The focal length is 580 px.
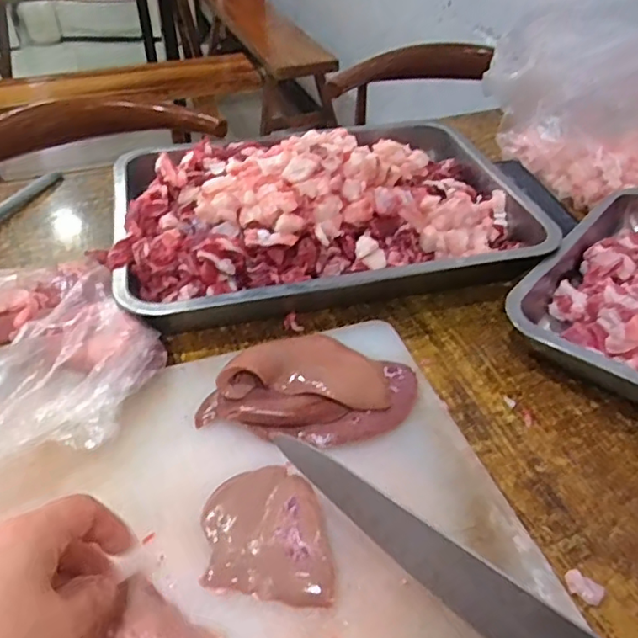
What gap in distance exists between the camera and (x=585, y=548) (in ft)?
1.148

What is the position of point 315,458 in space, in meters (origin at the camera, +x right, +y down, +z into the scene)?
(-0.002, 0.076, 0.319)

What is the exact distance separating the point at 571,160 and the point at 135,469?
543 mm

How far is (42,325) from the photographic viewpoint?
43.7cm

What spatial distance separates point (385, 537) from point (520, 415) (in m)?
0.174

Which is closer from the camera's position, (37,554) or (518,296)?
(37,554)

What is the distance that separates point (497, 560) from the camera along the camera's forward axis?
330 mm

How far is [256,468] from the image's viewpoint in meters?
0.374

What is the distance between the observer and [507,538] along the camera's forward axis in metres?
0.341

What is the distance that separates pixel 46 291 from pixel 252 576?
0.298 metres

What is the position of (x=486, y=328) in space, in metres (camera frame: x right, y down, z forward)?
(0.142, 0.008, 0.497)

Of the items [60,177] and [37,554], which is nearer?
[37,554]

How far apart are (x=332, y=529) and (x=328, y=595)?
0.041 m

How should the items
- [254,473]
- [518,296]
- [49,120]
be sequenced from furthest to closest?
1. [49,120]
2. [518,296]
3. [254,473]

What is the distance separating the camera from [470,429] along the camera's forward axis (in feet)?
1.366

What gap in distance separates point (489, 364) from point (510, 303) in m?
0.052

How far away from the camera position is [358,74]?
3.465 feet

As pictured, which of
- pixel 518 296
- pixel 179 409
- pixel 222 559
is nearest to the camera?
pixel 222 559

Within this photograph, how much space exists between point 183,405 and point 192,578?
12.8 centimetres

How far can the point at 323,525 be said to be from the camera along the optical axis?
0.335 m

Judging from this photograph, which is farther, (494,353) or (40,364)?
(494,353)

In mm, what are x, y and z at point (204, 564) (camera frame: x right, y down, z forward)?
(-64, 138, 328)

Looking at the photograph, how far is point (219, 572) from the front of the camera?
32.5 centimetres
